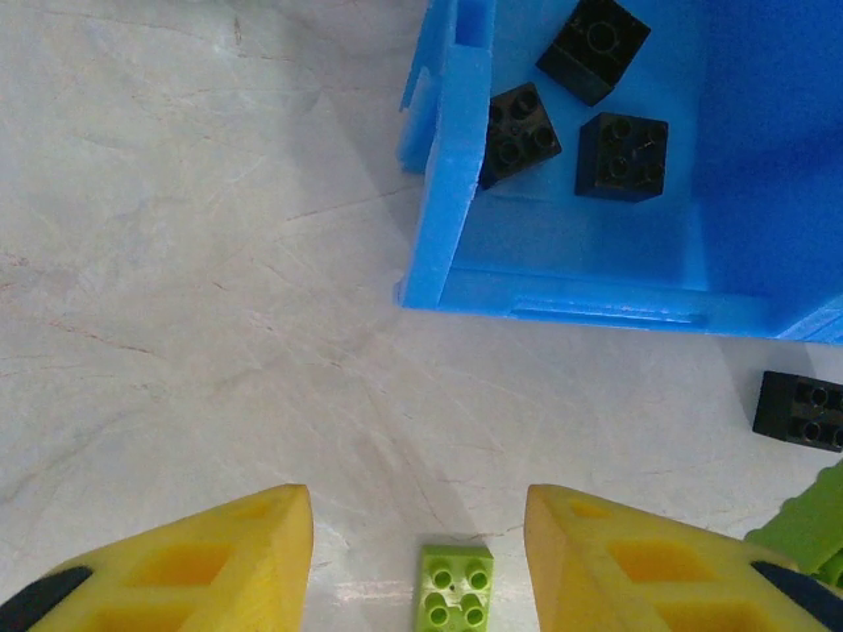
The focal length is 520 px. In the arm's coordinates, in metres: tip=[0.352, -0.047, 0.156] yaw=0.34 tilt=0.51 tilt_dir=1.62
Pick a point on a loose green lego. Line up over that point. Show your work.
Loose green lego: at (457, 587)
Spot straight below the gripper: (367, 407)
Gap right in the picture ≈ 0.038 m
Gap up in the picture ≈ -0.078 m
Picture right, in the arm's axes = (cos(yaw), sin(yaw)) = (cos(0.34), sin(0.34)) = (0.943, 0.333)
Picture up, in the arm's axes = (-sin(yaw), cos(yaw)) = (-0.333, 0.943)
Move = gap right × picture right + gap up × picture up = 0.038 × (0.943, 0.333) + (-0.078) × (-0.333, 0.943) = (0.062, -0.061) m
New position = tip + move = (0.352, -0.047) + (0.062, -0.061) = (0.414, -0.108) m
Length of the move = √(0.062² + (-0.061)²) = 0.087 m
Lined up already (within 0.02 m)? 0.087 ≥ 0.02, so no
